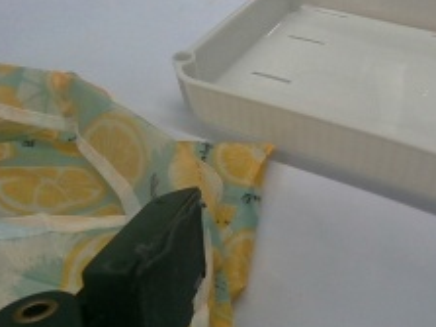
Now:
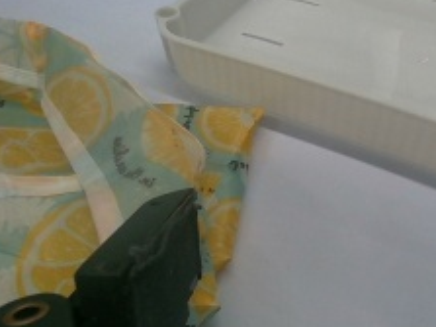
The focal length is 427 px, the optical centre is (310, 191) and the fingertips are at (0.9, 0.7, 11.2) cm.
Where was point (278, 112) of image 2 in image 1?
[288, 147]
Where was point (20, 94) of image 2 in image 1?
[44, 133]
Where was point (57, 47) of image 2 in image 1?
[83, 95]
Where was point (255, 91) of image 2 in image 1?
[265, 127]
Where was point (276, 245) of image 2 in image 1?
[289, 273]
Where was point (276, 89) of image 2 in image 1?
[285, 125]
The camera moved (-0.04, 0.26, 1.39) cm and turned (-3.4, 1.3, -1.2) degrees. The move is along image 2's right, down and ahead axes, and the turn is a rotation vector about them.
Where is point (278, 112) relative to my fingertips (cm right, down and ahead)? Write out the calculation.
Same point in image 1: (288, 147)
Lens distortion: small
Corrected for the turn = (288, 147) rotated by (3.4, -1.3, 1.2) degrees = (279, 121)
Shift in y = 121 - 112 = 9 px, too small to triangulate
Depth by eye ≈ 26.0 cm
Right of the camera = (x - centre x) × depth / focal length = (278 - 310) × 26.0 / 427 = -1.9 cm
Down from the camera = (y - centre y) × depth / focal length = (112 - 191) × 26.0 / 427 = -4.8 cm
From the fingertips = (right, down, depth) - fingertips = (-1.9, -4.8, 26.0) - (0.9, 0.7, 11.2) = (-2.8, -5.5, 14.8) cm
Between the fingers? no
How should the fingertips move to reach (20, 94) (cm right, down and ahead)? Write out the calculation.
Same point in image 1: (44, 133)
Lens distortion: small
Corrected for the turn = (44, 133) rotated by (3.4, -1.3, 1.2) degrees = (29, 100)
Shift in x = 29 - 20 = 9 px, too small to triangulate
Depth by eye ≈ 21.3 cm
Right of the camera = (x - centre x) × depth / focal length = (20 - 310) × 21.3 / 427 = -14.5 cm
Down from the camera = (y - centre y) × depth / focal length = (94 - 191) × 21.3 / 427 = -4.8 cm
From the fingertips = (right, down, depth) - fingertips = (-14.5, -4.8, 21.3) - (0.9, 0.7, 11.2) = (-15.4, -5.5, 10.1) cm
Between the fingers? no
